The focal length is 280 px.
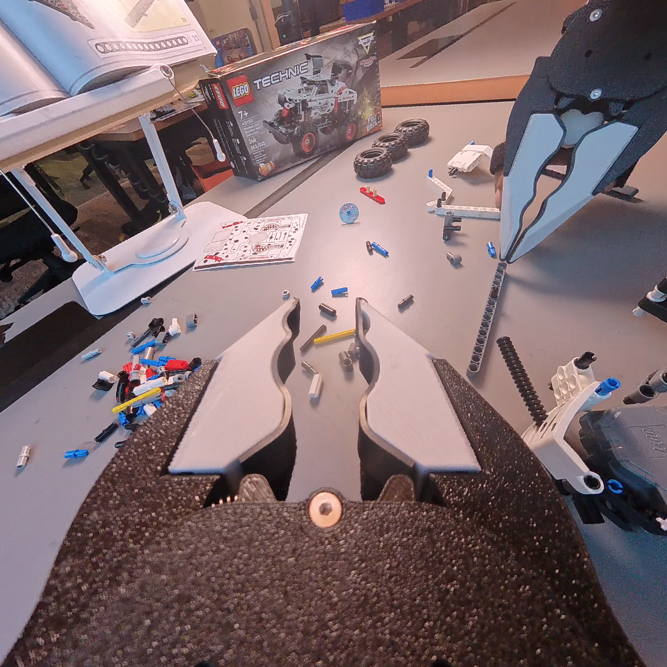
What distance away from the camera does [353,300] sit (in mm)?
261

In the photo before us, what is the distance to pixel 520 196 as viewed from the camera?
218 mm

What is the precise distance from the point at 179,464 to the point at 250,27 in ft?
18.212

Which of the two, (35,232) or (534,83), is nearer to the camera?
(534,83)

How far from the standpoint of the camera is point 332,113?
1.565 ft

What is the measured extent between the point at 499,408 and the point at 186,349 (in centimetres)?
25.9

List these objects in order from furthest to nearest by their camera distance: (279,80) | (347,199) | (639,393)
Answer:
(279,80), (347,199), (639,393)

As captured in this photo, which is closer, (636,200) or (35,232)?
(636,200)

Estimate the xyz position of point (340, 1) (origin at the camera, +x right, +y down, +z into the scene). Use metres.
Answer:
(0.070, -3.442, 2.901)

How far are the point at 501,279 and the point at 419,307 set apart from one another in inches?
2.71

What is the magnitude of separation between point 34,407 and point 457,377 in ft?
1.156

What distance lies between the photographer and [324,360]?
0.225 metres

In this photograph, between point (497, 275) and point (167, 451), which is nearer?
point (167, 451)

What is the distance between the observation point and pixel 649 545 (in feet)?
0.412

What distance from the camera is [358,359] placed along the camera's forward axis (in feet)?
0.721

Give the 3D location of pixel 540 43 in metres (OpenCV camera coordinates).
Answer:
(0.432, -0.607, 0.585)

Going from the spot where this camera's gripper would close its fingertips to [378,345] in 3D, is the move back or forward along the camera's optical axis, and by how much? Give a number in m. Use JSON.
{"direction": "back", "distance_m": 0.050}

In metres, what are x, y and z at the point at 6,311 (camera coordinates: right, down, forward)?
(-2.082, -0.138, 1.780)

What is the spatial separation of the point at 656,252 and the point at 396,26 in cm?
385.5

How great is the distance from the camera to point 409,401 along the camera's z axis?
0.080 metres

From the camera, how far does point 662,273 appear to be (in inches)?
8.47

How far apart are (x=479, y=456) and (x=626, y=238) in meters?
0.306

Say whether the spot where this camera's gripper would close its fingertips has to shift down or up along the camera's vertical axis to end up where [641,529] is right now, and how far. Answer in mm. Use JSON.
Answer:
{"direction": "down", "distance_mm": 105}

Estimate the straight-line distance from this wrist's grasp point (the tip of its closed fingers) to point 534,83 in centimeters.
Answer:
22.1

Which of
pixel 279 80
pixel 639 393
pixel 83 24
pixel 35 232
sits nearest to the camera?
pixel 639 393

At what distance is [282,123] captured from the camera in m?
0.452

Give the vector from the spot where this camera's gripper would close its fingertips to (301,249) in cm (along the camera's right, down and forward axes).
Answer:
(-3.9, -8.6, 18.1)
